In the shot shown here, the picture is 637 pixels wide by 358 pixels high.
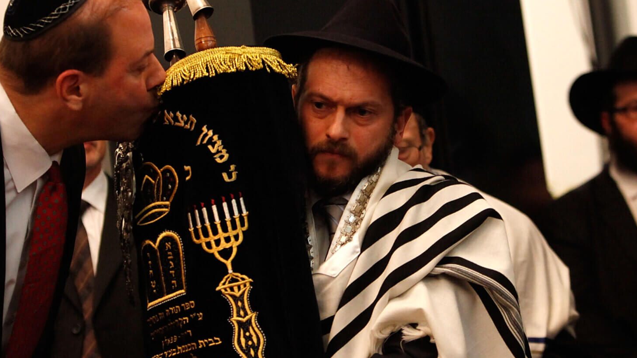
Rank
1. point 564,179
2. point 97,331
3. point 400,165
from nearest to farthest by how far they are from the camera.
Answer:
point 400,165
point 97,331
point 564,179

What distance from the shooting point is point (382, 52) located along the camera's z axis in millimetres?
2684

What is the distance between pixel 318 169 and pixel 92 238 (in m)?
1.37

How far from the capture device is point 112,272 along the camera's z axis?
352cm

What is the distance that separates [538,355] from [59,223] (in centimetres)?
188

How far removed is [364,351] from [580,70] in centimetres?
516

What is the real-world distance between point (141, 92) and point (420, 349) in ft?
3.10

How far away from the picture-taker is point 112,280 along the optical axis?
351cm

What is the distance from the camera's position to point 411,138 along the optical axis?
384 cm

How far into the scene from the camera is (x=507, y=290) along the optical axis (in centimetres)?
253

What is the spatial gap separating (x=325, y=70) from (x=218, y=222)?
1.97 ft

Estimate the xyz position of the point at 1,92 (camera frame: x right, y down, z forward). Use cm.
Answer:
(-79, -22, 244)

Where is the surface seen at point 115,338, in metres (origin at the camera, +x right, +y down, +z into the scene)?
(-0.72, 0.56, 3.45)

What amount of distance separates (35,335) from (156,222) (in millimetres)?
476

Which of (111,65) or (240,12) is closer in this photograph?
(111,65)

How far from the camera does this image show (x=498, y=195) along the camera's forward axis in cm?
462

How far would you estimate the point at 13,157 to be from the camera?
2429mm

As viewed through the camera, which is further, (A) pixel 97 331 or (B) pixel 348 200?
(A) pixel 97 331

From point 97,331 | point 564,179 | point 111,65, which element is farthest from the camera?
point 564,179

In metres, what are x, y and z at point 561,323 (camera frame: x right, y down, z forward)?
(0.90, 0.54, 3.64)

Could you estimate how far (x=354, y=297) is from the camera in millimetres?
2523

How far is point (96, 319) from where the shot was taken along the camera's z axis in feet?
11.4

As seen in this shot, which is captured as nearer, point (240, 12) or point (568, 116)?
point (240, 12)
